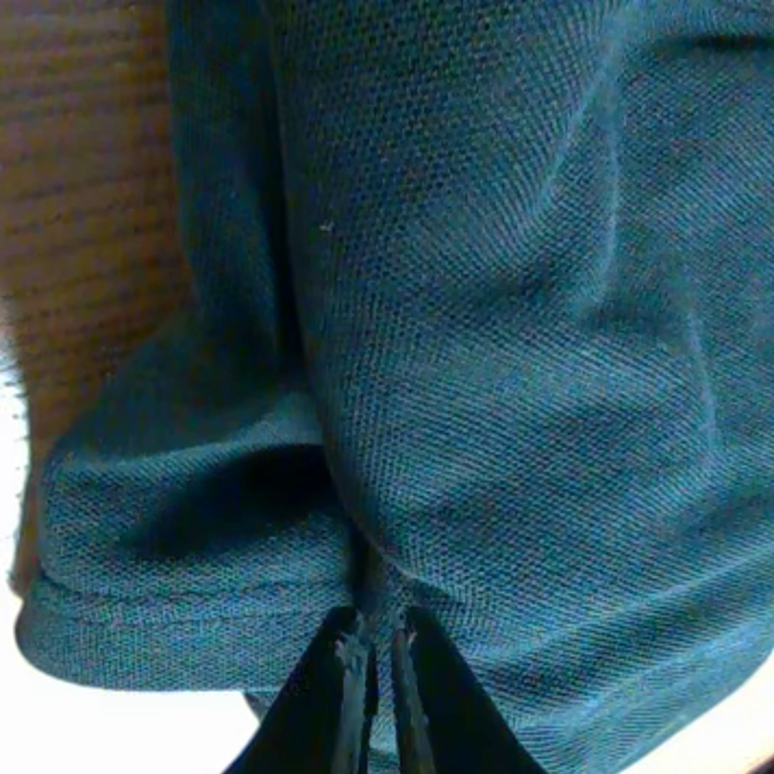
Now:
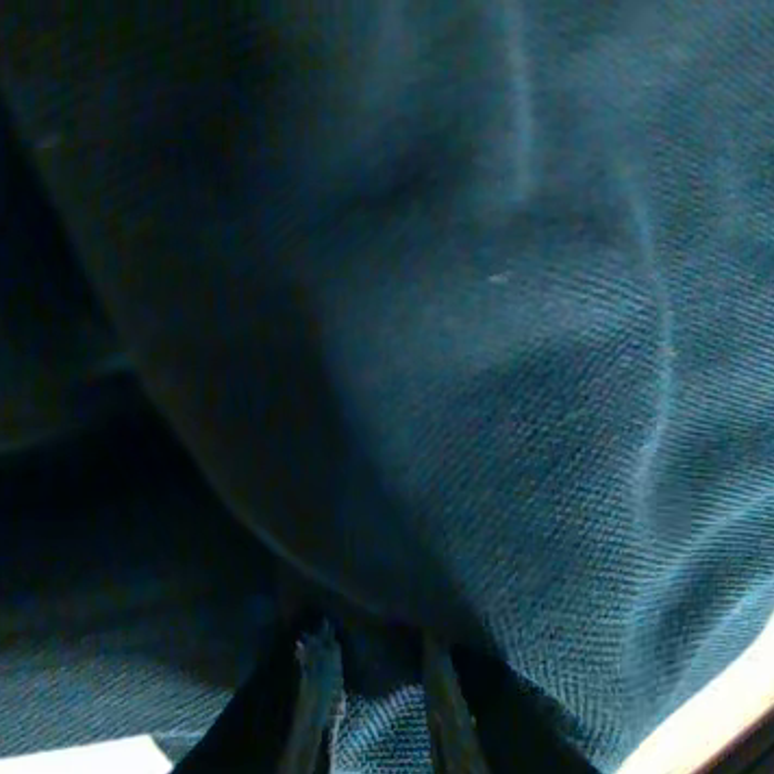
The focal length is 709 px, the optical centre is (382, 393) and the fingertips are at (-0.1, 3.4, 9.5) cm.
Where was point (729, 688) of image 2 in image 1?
[745, 724]
